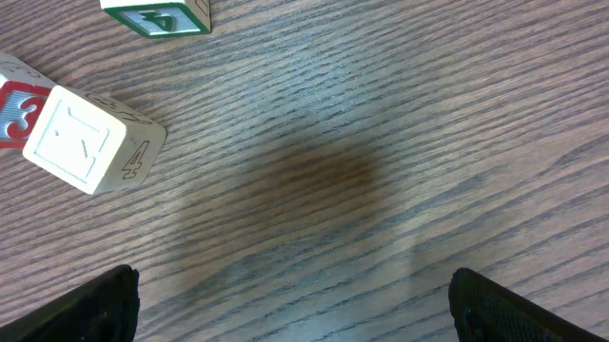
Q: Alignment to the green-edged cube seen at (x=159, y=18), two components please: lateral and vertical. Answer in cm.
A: Left 5.5 cm and up 7.5 cm.
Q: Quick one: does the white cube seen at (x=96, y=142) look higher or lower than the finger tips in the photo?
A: Higher.
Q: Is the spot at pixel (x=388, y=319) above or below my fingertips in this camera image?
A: Below.
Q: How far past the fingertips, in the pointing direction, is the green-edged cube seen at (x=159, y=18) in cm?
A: 5.8 cm.
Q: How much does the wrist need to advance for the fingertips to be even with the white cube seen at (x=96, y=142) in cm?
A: 3.1 cm.
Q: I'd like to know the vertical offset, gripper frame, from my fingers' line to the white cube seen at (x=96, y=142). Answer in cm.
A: Up 3.5 cm.
